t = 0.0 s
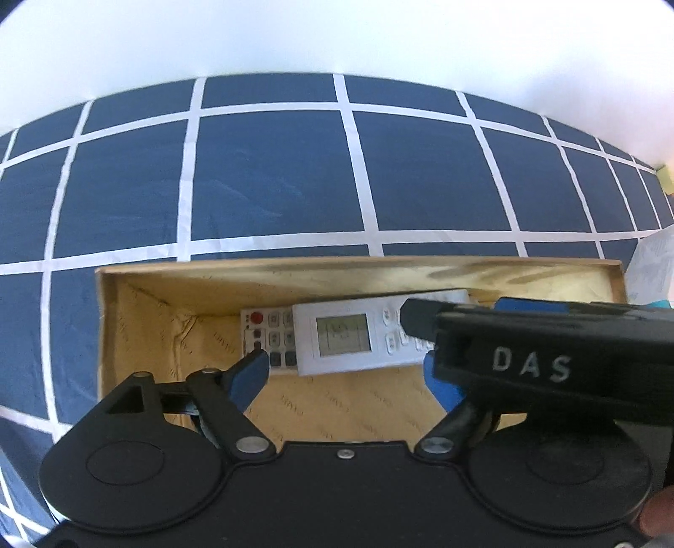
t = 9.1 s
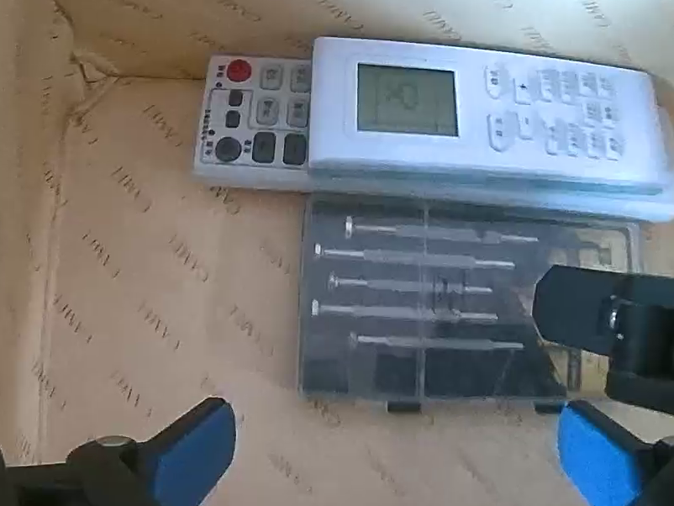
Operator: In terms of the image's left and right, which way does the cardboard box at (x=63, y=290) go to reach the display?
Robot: Right.
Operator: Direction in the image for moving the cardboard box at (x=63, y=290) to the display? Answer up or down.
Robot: Up.
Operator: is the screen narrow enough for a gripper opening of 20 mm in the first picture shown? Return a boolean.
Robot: False
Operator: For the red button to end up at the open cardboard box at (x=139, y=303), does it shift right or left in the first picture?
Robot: Left.
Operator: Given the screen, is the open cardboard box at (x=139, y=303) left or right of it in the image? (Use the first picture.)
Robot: Left.
